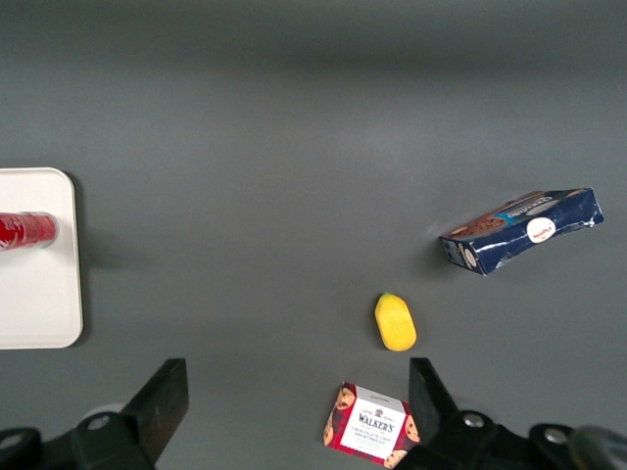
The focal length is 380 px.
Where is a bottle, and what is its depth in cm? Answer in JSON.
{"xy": [24, 230], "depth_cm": 48.0}
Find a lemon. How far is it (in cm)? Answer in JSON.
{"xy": [394, 321], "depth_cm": 51.6}
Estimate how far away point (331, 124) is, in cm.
54.5
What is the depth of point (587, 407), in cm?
57.1
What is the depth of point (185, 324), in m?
0.564
